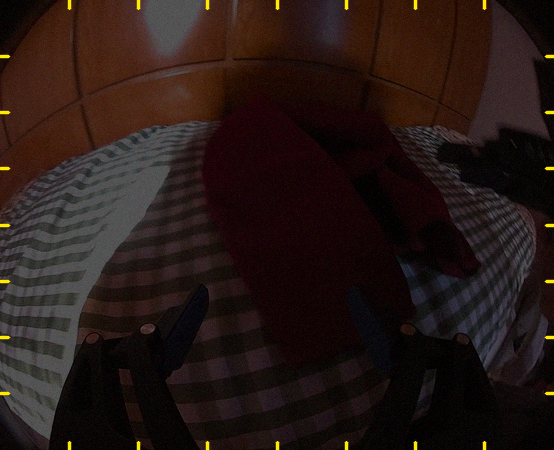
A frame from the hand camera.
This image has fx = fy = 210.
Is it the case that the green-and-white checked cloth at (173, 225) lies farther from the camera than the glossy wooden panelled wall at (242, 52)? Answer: no
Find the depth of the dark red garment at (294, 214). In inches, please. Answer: 6.6 in
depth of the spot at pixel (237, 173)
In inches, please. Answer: 8.1 in
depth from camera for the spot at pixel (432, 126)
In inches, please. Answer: 23.8 in
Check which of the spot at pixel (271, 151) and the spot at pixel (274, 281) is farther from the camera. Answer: the spot at pixel (271, 151)
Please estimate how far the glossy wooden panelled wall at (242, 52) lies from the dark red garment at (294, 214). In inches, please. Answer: 17.6 in
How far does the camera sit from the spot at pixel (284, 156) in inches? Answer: 7.8 in
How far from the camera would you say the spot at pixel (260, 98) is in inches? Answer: 12.5 in
